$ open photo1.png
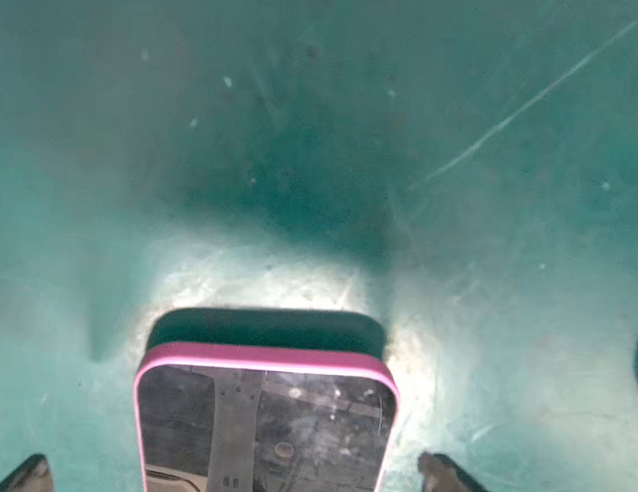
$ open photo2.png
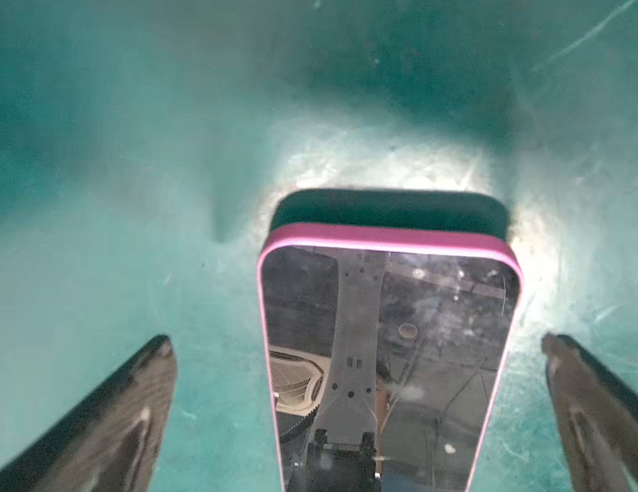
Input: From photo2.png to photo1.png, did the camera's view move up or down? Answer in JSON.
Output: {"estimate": "up"}
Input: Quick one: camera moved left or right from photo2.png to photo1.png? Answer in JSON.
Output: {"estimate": "right"}
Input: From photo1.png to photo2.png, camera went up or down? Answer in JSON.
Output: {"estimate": "down"}
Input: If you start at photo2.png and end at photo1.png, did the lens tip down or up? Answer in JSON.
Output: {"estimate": "up"}
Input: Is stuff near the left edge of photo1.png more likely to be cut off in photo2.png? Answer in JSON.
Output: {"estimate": "no"}
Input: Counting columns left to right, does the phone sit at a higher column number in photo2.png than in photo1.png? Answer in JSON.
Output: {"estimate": "yes"}
